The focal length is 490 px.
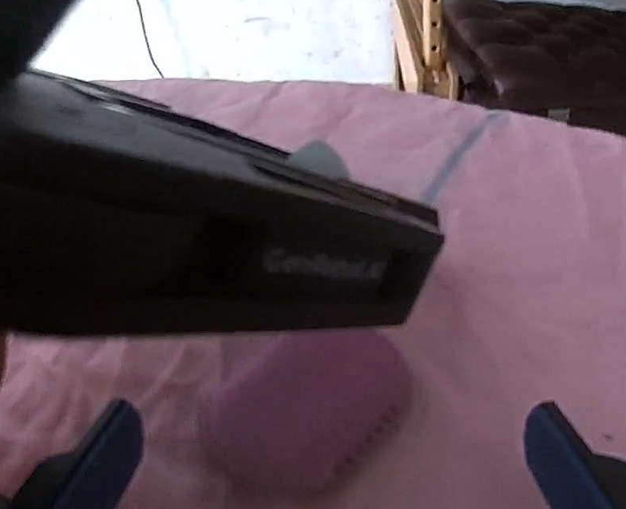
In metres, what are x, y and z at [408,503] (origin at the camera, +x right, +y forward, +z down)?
(0.024, 0.113, 0.064)

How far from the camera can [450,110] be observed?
22.8 centimetres

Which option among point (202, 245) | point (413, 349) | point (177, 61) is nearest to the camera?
point (202, 245)

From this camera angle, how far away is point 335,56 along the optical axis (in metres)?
1.481

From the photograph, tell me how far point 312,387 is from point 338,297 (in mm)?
62

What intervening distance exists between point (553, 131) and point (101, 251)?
0.717ft

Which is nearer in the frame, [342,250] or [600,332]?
[342,250]

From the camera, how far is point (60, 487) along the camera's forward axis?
0.075 metres

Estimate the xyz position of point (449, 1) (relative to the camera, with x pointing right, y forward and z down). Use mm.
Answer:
(326, 1061, -622)

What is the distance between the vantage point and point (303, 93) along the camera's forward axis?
25.0cm

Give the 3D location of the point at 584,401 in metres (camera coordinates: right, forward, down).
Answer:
(0.080, 0.125, 0.043)

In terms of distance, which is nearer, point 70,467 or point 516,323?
point 70,467

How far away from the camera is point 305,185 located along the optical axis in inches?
2.90

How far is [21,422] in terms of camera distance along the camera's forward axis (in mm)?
137

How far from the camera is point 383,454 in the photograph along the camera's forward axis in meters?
0.124

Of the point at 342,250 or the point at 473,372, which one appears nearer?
the point at 342,250

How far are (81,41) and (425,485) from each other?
1775 mm

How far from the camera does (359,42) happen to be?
1.431 m

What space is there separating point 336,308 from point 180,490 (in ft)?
0.260

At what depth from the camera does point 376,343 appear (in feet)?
0.474

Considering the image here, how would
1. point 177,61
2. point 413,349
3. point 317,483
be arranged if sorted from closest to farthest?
1. point 317,483
2. point 413,349
3. point 177,61

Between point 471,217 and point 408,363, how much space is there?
67 millimetres

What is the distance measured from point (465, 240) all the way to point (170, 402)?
0.115m
